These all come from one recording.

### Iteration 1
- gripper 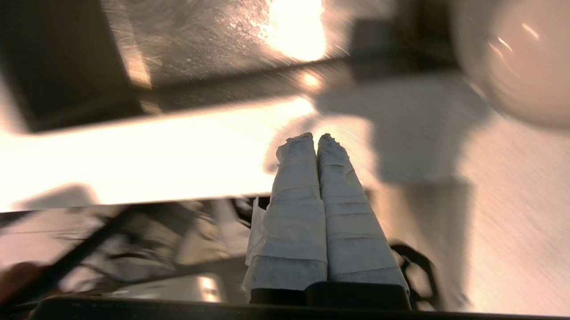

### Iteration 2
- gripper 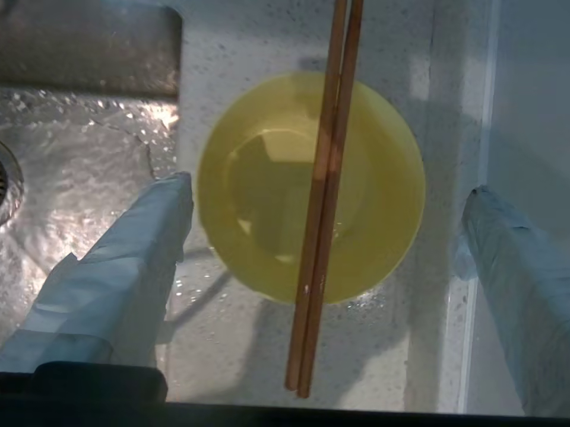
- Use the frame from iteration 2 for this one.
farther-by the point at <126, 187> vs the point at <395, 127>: 23.0 centimetres.
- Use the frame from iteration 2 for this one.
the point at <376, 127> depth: 22.2 centimetres.
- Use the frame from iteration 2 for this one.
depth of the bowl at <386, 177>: 23.0 centimetres.
